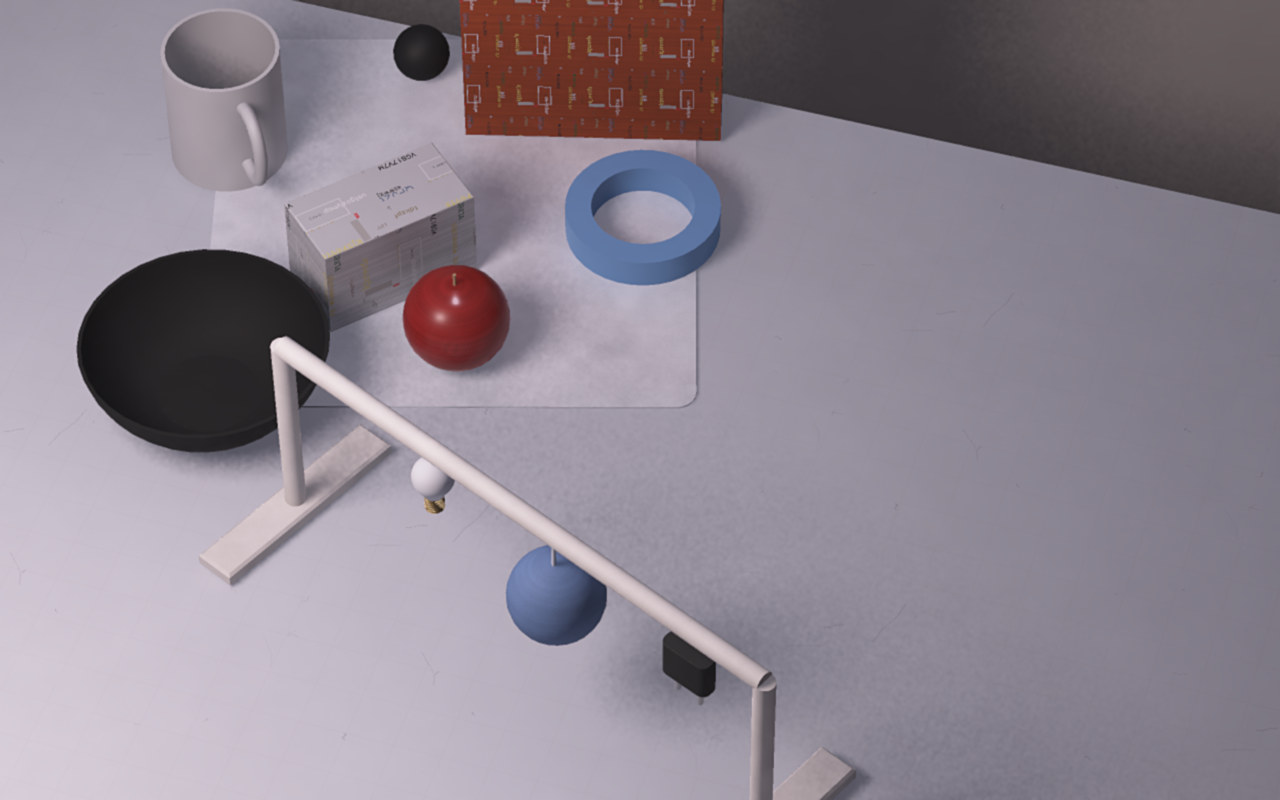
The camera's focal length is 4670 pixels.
Q1. Can you measure the bulb at x=431, y=485 to the mug at x=224, y=99? Give it in m. A rough figure will do. Just the number.
A1. 0.4

Q2. How far into the scene is pixel x=503, y=424, counting from the camera? Give it in m. A rough figure will do. Just the number.
A2. 3.3

Q3. How far into the scene is the mug at x=224, y=99, counting from the camera? Give it in m. A rough figure will do. Just the number.
A3. 3.4

Q4. From pixel x=470, y=111, how far is pixel x=225, y=13? Give it in m. A rough figure will do. Just the number.
A4. 0.2

Q5. What's the depth to pixel x=666, y=250? Give it in m. A rough figure will do. Just the number.
A5. 3.4

